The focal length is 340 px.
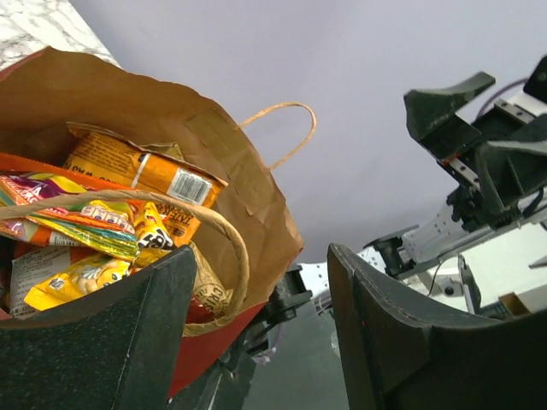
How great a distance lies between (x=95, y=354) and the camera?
68mm

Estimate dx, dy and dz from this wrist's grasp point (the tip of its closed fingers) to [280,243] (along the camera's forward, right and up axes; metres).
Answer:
(0.200, 0.011, -0.017)

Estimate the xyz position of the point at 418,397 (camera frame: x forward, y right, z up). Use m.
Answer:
(0.065, 0.028, -0.037)

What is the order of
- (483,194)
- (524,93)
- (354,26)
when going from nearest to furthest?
(483,194)
(524,93)
(354,26)

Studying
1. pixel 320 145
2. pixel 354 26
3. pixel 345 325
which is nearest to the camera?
pixel 345 325

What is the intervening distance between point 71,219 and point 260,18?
0.59 m

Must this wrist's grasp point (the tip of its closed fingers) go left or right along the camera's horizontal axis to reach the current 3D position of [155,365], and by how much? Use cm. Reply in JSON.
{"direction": "left", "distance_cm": 2.9}

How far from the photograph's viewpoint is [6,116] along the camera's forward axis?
260mm

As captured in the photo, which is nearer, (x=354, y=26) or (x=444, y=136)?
(x=444, y=136)

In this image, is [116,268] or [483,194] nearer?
[116,268]

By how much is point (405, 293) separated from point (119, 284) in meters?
0.08

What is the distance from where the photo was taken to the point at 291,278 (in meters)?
0.54

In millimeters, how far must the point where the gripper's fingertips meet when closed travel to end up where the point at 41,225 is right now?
162

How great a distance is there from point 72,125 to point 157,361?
31.2 centimetres

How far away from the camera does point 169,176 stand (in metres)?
0.36

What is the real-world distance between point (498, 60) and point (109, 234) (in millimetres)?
737

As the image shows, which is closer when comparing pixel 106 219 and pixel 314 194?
pixel 106 219

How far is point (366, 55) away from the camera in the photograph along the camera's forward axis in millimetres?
661

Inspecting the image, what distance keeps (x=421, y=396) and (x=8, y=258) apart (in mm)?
334

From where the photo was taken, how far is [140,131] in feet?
1.18

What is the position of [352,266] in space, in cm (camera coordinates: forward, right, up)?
(11.3, 2.6, -1.9)

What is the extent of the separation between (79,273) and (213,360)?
0.12 metres

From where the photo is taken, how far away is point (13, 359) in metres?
0.05

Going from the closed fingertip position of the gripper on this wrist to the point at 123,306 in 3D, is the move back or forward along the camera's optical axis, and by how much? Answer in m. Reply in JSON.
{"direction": "back", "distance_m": 0.067}

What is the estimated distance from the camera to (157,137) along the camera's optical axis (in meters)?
0.37

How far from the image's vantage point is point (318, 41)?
2.174 ft

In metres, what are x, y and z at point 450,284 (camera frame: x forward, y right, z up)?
(0.778, 0.408, -0.174)
